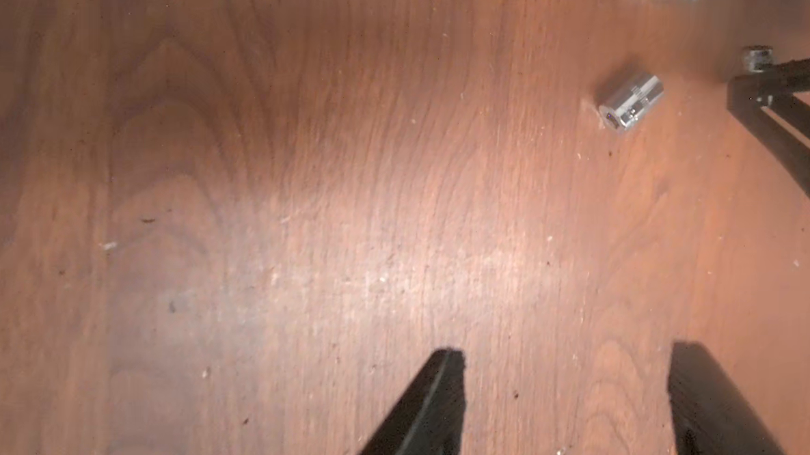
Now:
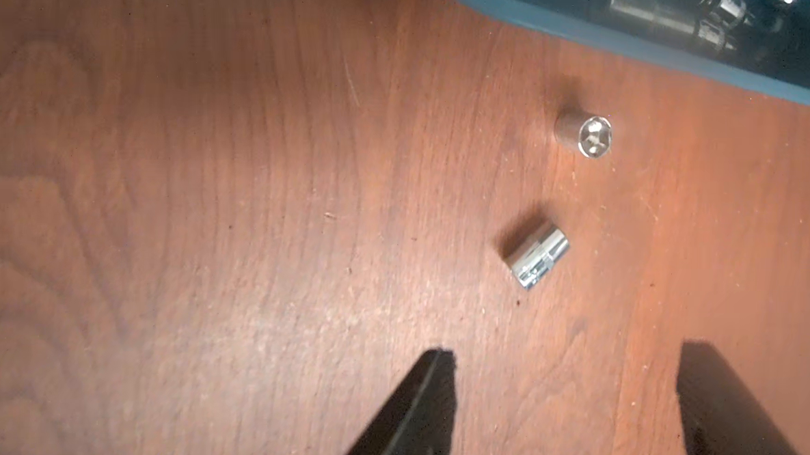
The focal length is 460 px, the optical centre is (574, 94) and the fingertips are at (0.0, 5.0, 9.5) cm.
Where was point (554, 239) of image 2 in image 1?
[649, 83]
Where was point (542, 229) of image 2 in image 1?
[635, 77]
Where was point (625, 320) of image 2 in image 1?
[703, 187]
